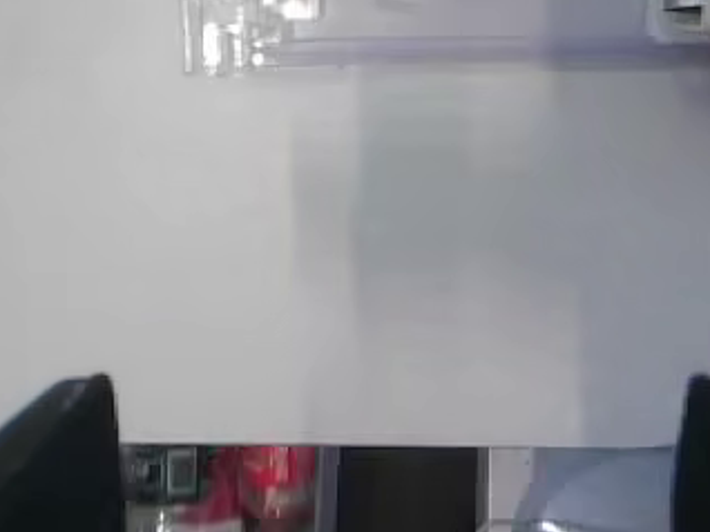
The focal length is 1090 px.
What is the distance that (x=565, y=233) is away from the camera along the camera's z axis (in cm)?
26.4

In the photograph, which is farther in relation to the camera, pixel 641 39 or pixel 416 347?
pixel 416 347

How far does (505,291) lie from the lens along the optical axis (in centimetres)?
26.9

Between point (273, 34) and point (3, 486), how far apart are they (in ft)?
0.583

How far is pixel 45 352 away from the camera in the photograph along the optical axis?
0.280 metres

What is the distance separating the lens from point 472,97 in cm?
25.7

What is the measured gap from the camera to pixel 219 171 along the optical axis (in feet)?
0.870

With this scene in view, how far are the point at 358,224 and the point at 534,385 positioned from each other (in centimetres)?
6.0

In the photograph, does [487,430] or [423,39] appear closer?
[423,39]

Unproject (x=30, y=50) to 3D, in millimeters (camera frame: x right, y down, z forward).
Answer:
(-77, -51, 260)

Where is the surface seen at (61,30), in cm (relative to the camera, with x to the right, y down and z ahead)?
(-7.0, -5.6, 25.8)

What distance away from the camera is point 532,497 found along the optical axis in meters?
0.540

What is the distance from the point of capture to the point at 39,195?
0.884 feet

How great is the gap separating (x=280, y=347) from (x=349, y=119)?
0.060m

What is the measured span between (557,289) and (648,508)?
0.973 ft

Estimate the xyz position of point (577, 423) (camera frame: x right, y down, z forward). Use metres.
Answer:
(0.056, 0.039, 0.277)

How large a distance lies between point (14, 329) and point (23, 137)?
49mm

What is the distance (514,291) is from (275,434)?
70 mm

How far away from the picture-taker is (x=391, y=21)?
9.95 inches

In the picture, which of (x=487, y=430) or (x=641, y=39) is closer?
(x=641, y=39)

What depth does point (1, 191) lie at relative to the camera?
0.886ft
